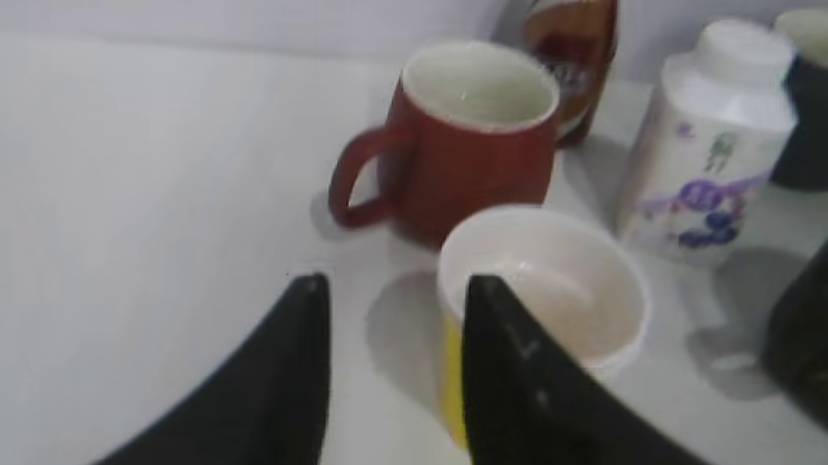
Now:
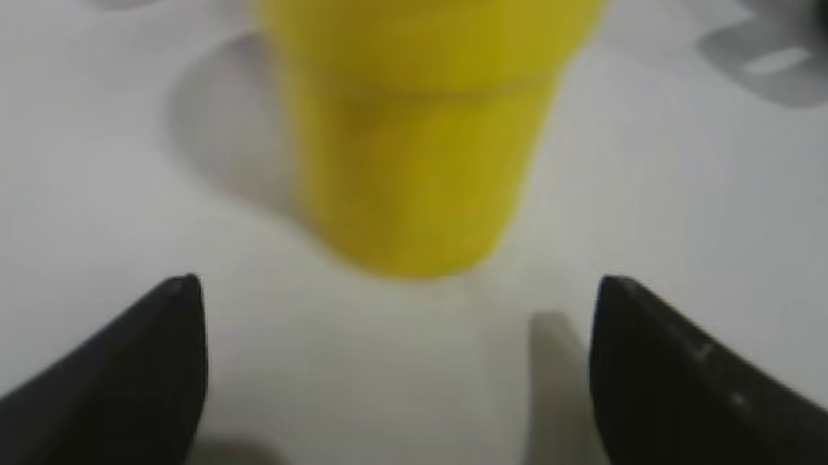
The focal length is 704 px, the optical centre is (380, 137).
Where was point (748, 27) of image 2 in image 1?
[722, 331]
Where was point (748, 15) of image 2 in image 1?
[725, 320]
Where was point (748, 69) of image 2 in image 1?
[713, 365]
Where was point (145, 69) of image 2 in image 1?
[356, 295]
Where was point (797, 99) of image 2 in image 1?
[736, 394]
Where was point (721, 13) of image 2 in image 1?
[707, 315]
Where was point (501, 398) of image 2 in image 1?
out of view
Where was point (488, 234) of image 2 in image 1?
hidden
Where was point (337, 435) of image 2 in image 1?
out of view
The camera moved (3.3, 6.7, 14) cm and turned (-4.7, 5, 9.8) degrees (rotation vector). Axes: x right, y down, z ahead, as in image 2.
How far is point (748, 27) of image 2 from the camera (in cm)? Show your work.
In image 1: (722, 331)
Lens distortion: small
With the camera's turn undone = (722, 331) rotated by (4.7, -5, -9.8) degrees = (666, 212)
Disparity in y = 212 - 27 = 185 px
Pixels from centre = 212 - 137 = 75 px
Depth = (focal length · move down - pixels from centre · move ahead) / disparity = (704 · 6.7 - 75 · 14) / 185 = (4716.8 - 1050) / 185 = 3666.8 / 185 = 19.8 cm
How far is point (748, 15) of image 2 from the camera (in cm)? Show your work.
In image 1: (725, 320)
Lens distortion: small
With the camera's turn undone = (725, 320) rotated by (4.7, -5, -9.8) degrees = (667, 201)
Disparity in y = 201 - 15 = 186 px
Pixels from centre = 201 - 137 = 64 px
Depth = (focal length · move down - pixels from centre · move ahead) / disparity = (704 · 6.7 - 64 · 14) / 186 = (4716.8 - 896) / 186 = 3820.8 / 186 = 20.5 cm
